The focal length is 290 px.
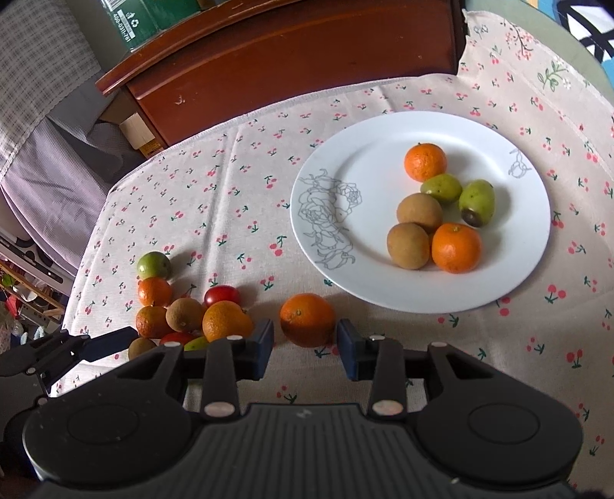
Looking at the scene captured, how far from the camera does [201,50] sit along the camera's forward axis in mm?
258

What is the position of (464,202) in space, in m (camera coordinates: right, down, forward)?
(0.106, -0.037, 0.163)

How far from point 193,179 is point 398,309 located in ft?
0.909

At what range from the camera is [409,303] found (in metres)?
0.152

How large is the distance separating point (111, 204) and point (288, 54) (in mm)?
338

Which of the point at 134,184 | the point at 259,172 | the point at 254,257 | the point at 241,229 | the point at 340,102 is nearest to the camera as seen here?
the point at 254,257

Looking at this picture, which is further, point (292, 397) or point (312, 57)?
point (312, 57)

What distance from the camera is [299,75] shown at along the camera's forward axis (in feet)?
0.995

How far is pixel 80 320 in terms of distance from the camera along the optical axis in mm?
250

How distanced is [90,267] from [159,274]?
0.168 metres

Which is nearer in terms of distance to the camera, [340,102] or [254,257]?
[254,257]

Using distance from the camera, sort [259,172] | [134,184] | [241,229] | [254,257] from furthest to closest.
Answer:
1. [134,184]
2. [259,172]
3. [241,229]
4. [254,257]

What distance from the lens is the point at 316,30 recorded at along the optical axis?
9.84 inches

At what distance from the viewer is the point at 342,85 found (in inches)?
12.48

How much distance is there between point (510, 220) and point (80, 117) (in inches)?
26.91

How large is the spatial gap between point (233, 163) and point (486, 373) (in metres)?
0.304

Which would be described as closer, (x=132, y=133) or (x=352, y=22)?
(x=352, y=22)

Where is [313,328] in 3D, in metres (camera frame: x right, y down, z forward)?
(0.005, 0.036, 0.142)

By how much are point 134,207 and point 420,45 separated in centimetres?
42.8

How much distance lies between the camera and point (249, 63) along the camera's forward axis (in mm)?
283

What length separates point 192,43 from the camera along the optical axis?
0.805 feet

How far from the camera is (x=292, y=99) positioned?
32.9cm

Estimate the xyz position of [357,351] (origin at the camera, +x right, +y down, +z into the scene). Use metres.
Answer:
(0.020, 0.033, 0.098)
